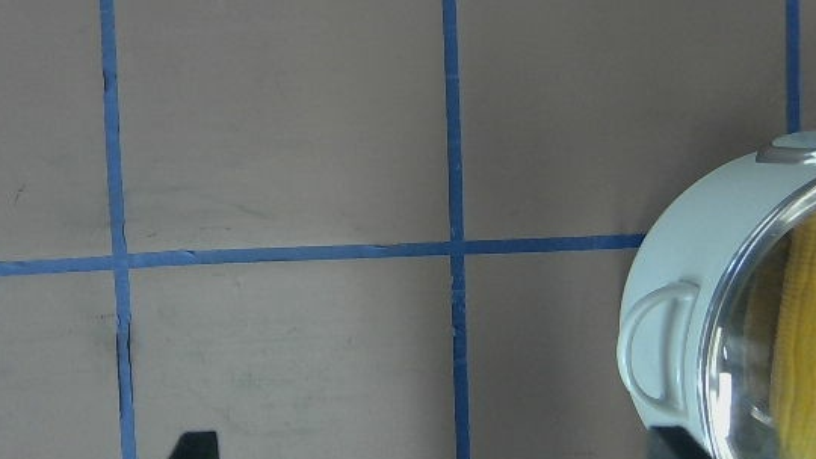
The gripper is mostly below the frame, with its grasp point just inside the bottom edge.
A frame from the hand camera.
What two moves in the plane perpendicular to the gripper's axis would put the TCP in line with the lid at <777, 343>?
242 mm right, then 66 mm down
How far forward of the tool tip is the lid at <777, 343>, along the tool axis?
272 mm
